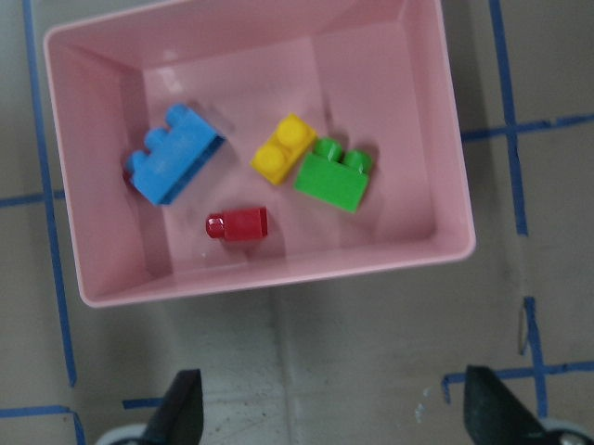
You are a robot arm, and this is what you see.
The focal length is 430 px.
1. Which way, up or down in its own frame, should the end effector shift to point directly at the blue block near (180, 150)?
up
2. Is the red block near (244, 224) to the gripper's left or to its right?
left
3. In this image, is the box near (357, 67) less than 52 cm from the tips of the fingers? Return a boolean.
true
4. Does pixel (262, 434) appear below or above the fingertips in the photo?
below
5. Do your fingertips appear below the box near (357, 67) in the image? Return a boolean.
true
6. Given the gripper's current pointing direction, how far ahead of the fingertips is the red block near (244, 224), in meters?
0.258 m
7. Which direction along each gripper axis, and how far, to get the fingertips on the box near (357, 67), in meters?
right: 0.042 m, up: 0.182 m, forward: 0.275 m
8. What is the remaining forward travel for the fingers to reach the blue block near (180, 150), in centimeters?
25.8 cm
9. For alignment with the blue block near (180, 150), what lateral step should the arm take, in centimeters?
left: 12.6 cm
